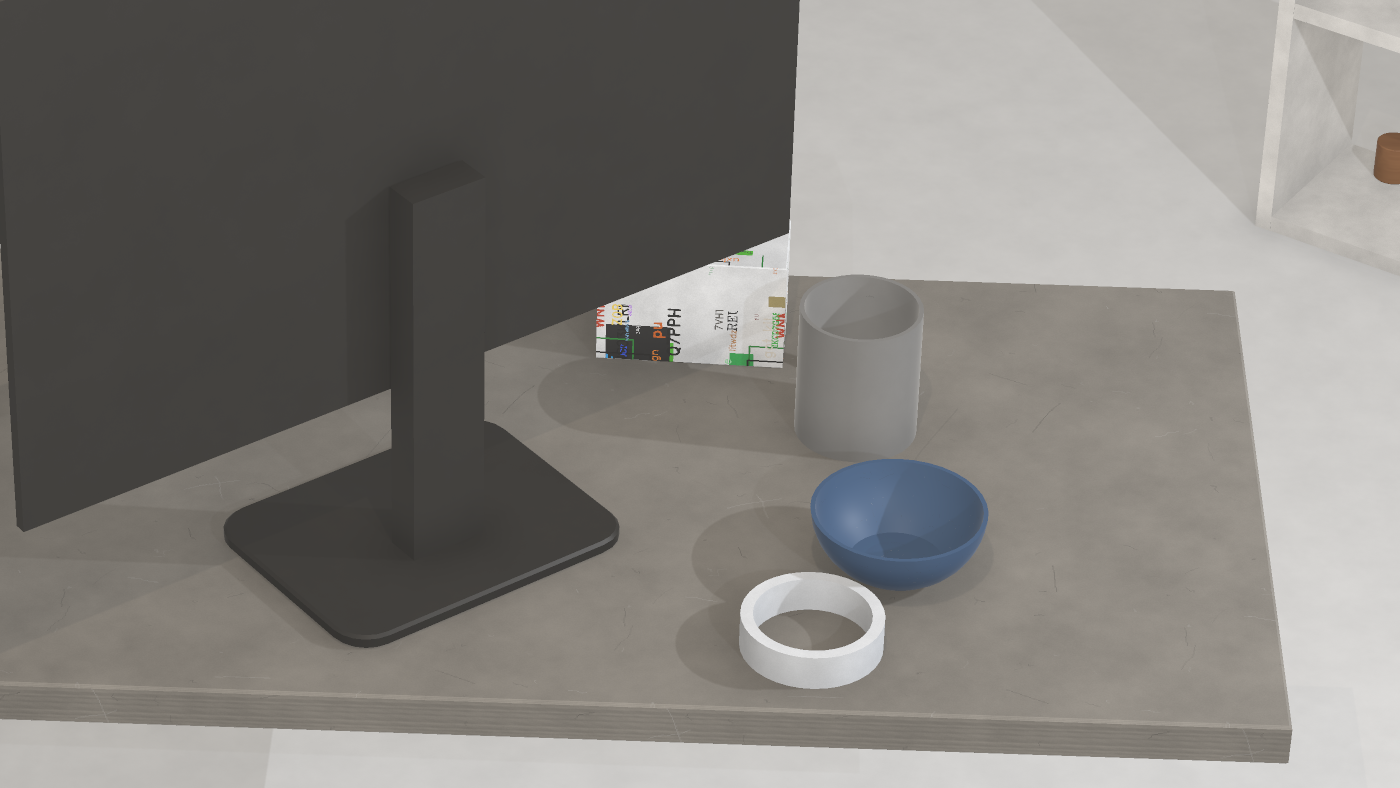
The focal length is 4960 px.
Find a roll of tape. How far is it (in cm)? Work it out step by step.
Pixel: (811, 662)
Edges: (739, 630), (884, 630)
Span in pixels = 884 - 739 = 145 px
Real span ≈ 9.1 cm
Distance from the camera = focal length × real span / span in pixels = 4960 × 9.1 / 145 = 311.3 cm
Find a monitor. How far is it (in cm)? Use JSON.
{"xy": [359, 253], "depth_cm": 307.5}
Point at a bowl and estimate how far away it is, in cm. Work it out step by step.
Pixel: (898, 522)
Edges: (813, 525), (986, 525)
Span in pixels = 986 - 813 = 173 px
Real span ≈ 11.2 cm
Distance from the camera = focal length × real span / span in pixels = 4960 × 11.2 / 173 = 321.1 cm
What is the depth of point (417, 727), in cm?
310.6
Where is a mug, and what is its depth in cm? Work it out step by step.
Pixel: (858, 368)
Edges: (854, 461), (863, 275)
Span in pixels = √((863 - 854)² + (461 - 275)²) = 186 px
Real span ≈ 12.7 cm
Distance from the camera = focal length × real span / span in pixels = 4960 × 12.7 / 186 = 338.7 cm
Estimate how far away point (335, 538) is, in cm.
321.4
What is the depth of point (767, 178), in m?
3.278
